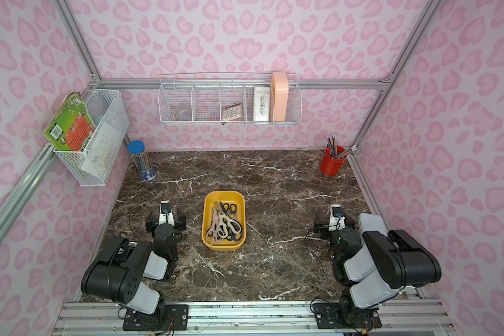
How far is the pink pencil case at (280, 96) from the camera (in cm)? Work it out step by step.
True size ≈ 18.6 cm
Edge pixels: (280, 71), (280, 121)
Apparent size = 121 - 71 = 50 px
Focal length ≈ 230 px
Depth = focal length × true size / apparent size = 230 × 18.6 / 50 = 85.6 cm
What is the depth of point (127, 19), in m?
0.810
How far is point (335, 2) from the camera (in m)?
0.778
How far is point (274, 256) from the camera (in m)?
0.877
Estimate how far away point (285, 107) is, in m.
0.887
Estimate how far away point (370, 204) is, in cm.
103.8
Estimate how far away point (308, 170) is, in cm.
114.6
